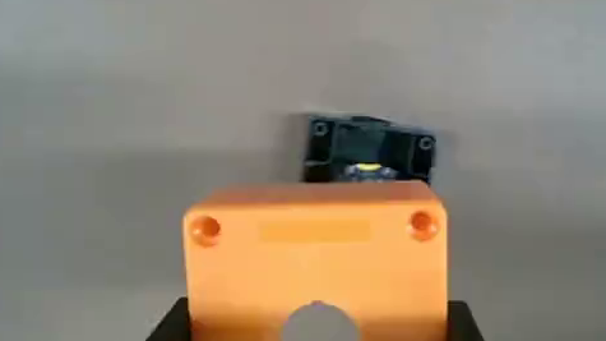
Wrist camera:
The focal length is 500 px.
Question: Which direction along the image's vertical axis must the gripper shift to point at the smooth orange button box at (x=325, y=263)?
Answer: up

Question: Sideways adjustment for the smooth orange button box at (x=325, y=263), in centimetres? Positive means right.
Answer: 0.2

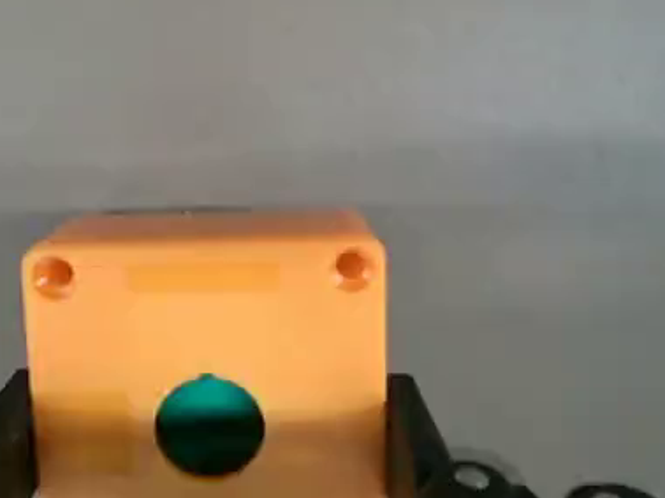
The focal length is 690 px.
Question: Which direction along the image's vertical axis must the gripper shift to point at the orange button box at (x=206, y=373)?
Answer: up

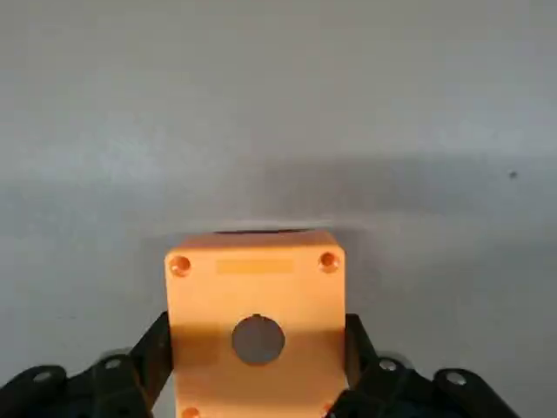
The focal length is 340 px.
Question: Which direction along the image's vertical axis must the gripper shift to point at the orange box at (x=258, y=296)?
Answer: up

